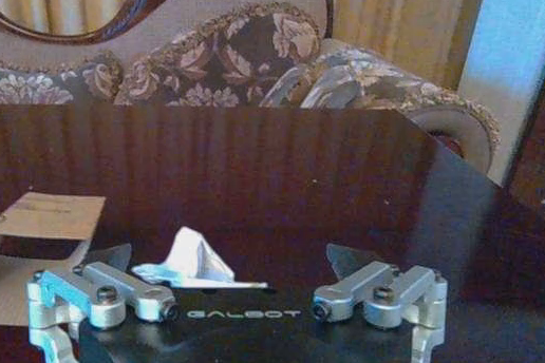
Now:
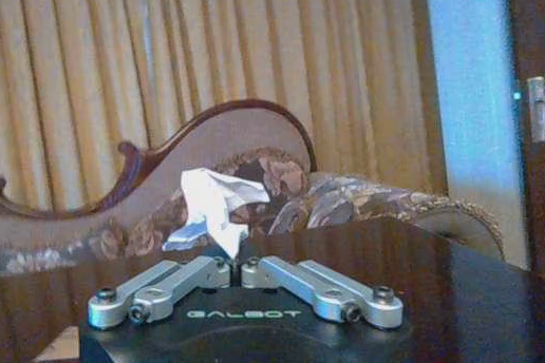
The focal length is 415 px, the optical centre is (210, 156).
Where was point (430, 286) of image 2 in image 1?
[416, 200]
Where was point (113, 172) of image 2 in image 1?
[115, 0]
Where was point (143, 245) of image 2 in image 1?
[137, 84]
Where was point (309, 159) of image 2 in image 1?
[327, 23]
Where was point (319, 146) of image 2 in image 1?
[341, 9]
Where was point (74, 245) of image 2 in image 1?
[67, 73]
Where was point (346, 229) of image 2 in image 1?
[347, 117]
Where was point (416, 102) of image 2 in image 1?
out of view
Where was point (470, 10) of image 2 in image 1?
out of view
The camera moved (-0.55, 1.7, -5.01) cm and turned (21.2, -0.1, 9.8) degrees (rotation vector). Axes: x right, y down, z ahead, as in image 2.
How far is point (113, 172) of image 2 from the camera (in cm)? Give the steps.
Match in image 1: (115, 0)
Lens distortion: small
Corrected for the turn = (115, 0) rotated by (-21.2, 0.1, -9.8) degrees = (110, 177)
Parallax in y = 177 − 172 = 5 px, too small to triangulate
Depth ≈ 229.3 cm
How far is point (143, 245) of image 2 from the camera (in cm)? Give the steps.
Match in image 1: (137, 84)
Lens distortion: small
Corrected for the turn = (137, 84) rotated by (-21.2, 0.1, -9.8) degrees = (139, 252)
Parallax in y = 252 − 245 = 7 px, too small to triangulate
Depth ≈ 149.3 cm
